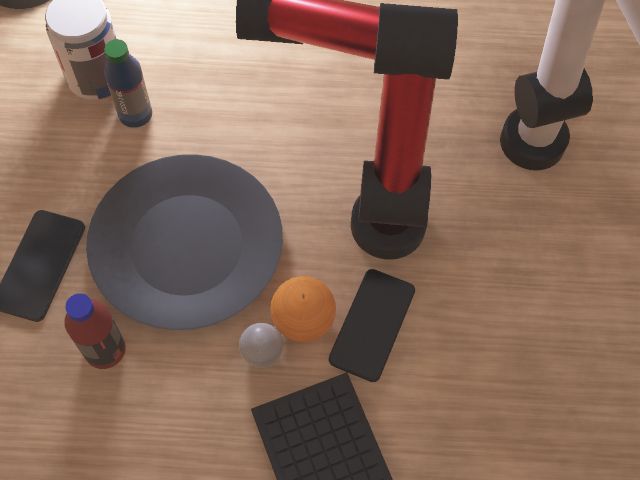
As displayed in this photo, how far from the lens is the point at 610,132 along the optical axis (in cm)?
131.4

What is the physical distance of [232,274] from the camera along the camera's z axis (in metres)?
1.197

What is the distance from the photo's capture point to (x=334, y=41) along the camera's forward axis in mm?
1063

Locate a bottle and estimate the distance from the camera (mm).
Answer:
(94,331), 1041 mm

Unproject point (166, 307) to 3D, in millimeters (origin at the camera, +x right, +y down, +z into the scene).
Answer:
(-201, 89, 1168)

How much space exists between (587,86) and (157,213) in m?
0.603

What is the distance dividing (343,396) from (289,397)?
0.222 ft

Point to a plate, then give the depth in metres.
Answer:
(184, 242), 1.217 metres

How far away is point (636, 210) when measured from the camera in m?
1.257

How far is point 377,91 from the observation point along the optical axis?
133.9 cm

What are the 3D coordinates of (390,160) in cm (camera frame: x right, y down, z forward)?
(8.6, -9.7, 108.6)

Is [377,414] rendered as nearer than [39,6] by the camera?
Yes

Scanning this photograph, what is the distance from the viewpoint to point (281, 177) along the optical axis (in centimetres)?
127.0

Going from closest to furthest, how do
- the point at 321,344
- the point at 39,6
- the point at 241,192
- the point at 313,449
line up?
the point at 313,449, the point at 321,344, the point at 241,192, the point at 39,6

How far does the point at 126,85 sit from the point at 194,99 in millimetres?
138

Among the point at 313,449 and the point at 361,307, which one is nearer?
the point at 313,449

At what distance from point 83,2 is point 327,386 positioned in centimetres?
61.7

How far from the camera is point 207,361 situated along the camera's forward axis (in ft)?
3.766

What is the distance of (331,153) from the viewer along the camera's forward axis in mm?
1289
